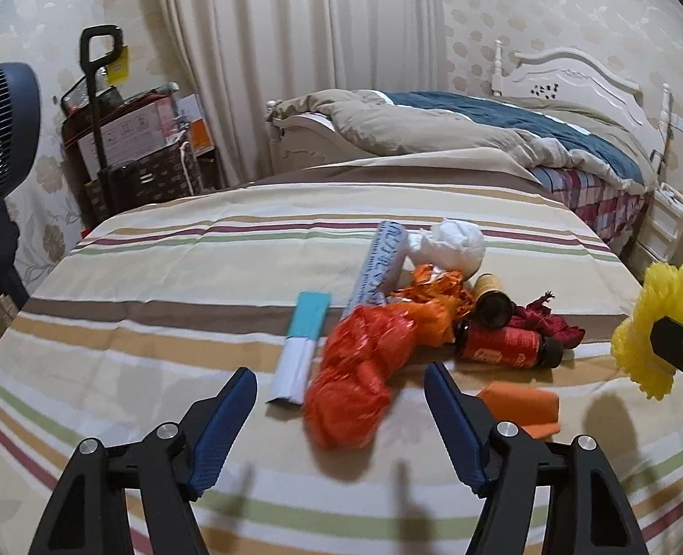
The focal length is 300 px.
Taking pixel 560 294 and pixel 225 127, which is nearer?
pixel 560 294

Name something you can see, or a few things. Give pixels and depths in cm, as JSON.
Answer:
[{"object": "teal-and-white paper box", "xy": [303, 341], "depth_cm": 18.0}, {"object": "red bottle", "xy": [501, 343], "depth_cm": 15.7}, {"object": "unmade bed", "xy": [481, 133], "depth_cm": 49.1}, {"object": "blue printed wrapper", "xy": [381, 263], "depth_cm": 19.4}, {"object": "striped tablecloth", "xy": [140, 317], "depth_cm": 21.7}, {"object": "white wad", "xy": [455, 245], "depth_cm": 18.5}]

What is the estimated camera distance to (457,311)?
16.6 centimetres

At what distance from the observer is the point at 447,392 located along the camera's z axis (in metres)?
0.092

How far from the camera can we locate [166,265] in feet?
0.912

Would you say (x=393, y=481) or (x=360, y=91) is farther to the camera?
(x=360, y=91)

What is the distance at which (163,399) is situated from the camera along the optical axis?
15.8 centimetres

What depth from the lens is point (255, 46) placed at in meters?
1.400

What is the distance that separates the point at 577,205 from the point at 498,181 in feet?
1.759

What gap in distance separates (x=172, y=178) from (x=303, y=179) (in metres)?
0.779

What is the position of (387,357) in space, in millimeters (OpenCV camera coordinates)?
(22, 38, 137)

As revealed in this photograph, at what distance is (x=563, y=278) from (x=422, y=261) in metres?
0.157

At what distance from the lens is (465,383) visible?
0.160 meters

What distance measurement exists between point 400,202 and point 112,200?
2.494 feet

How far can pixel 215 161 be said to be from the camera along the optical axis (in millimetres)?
1670

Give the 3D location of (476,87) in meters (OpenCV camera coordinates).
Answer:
(1.227, -1.756, 2.136)

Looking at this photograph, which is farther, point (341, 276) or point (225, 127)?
point (225, 127)

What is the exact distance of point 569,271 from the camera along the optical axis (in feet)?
0.763
